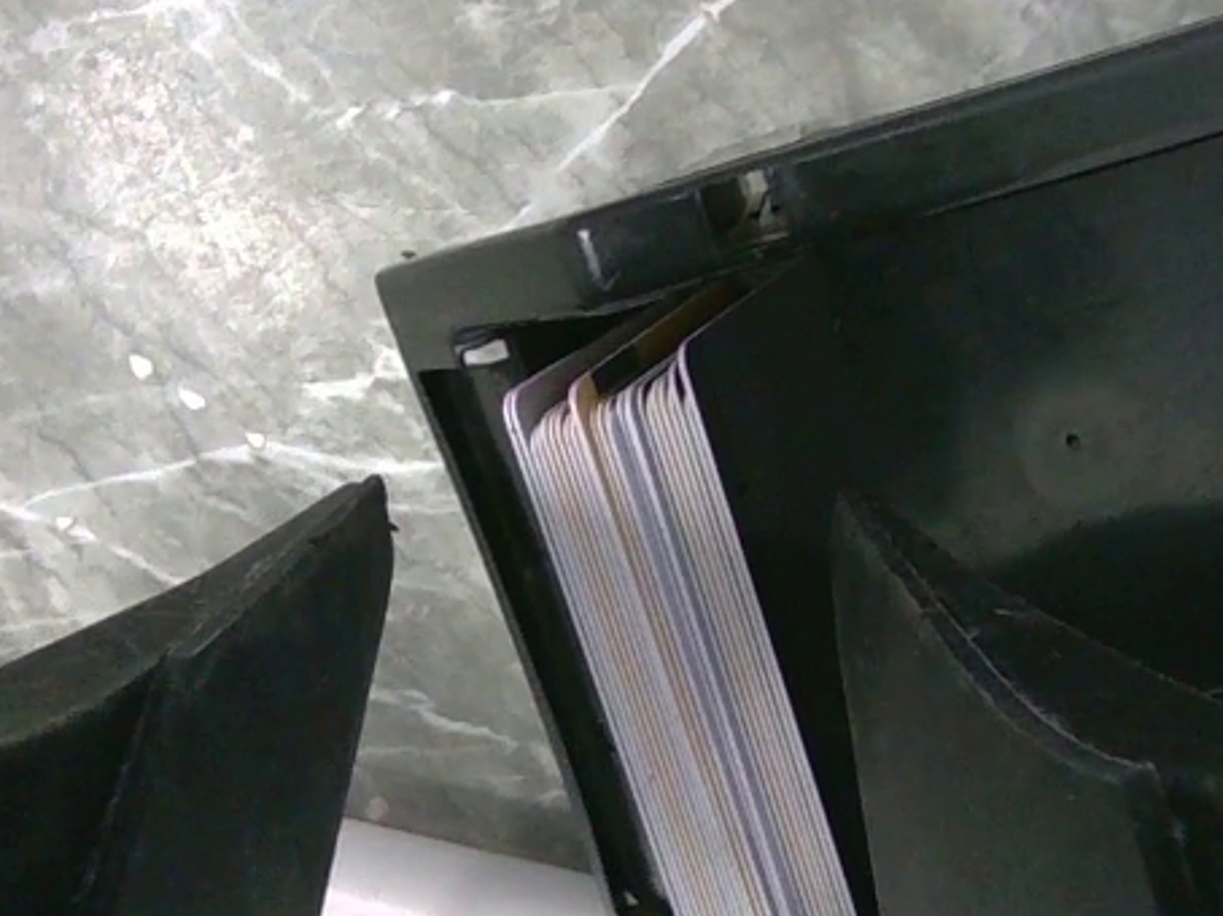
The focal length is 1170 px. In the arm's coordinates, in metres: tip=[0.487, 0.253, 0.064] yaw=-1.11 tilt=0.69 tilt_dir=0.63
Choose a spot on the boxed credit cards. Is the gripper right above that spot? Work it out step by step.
Boxed credit cards: pixel (672, 669)
Going straight down, the gripper lands at: (603, 513)
Gap right in the picture ≈ 0.009 m
Gap up in the picture ≈ -0.017 m
Picture right, in the arm's axes = (cos(yaw), sin(yaw)) = (cos(-1.11), sin(-1.11)) = (0.445, -0.896)
Picture up, in the arm's axes = (-sin(yaw), cos(yaw)) = (0.896, 0.445)
Move = gap right × picture right + gap up × picture up = 0.009 × (0.445, -0.896) + (-0.017) × (0.896, 0.445) = (-0.011, -0.016) m
Goal = tip + move = (0.487, 0.253) + (-0.011, -0.016) = (0.476, 0.237) m
Length of the move = √((-0.011)² + (-0.016)²) = 0.019 m
Lined up (within 0.02 m)? 0.019 < 0.02, so yes
